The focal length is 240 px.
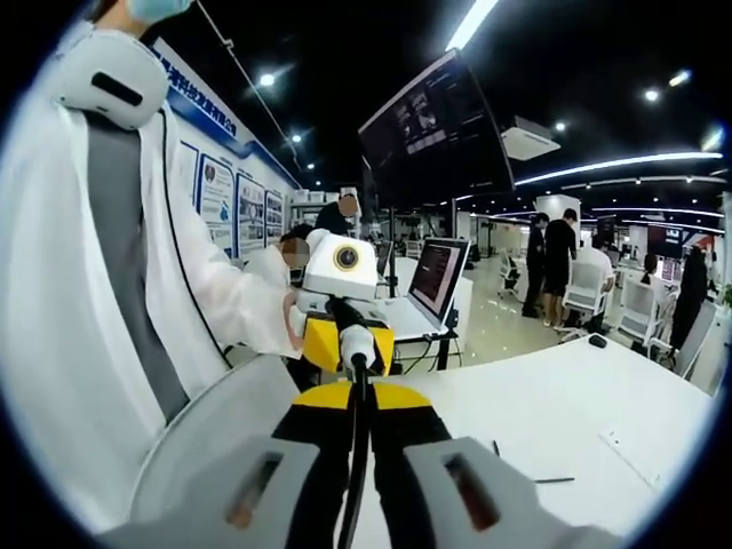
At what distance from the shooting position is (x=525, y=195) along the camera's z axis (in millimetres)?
4772

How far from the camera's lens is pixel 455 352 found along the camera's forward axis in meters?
2.15

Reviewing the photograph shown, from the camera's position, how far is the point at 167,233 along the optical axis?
217 mm

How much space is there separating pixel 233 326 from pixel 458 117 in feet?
1.99

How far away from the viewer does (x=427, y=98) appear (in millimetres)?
477

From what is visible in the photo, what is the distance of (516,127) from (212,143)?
10.555 feet

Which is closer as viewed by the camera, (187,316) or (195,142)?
(187,316)

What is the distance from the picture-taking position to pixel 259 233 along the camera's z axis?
2.94 metres

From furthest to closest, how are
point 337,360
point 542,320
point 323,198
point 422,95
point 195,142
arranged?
point 323,198 > point 542,320 > point 195,142 > point 422,95 > point 337,360

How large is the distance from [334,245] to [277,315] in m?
0.14

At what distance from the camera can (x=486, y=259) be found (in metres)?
4.98

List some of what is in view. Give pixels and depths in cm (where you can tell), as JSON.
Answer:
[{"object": "cable", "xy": [357, 459]}, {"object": "gland", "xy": [356, 344]}, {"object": "laptop", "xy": [440, 276], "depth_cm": 67.8}]

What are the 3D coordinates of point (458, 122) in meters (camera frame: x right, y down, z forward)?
(0.210, -0.348, 0.443)

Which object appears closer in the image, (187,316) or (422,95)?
(187,316)

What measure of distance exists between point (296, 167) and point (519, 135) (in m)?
3.71

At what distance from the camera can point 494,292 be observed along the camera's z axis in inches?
171.88

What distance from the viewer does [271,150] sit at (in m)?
2.96

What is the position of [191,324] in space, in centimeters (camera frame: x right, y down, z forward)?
(-22.0, 6.2, 24.0)
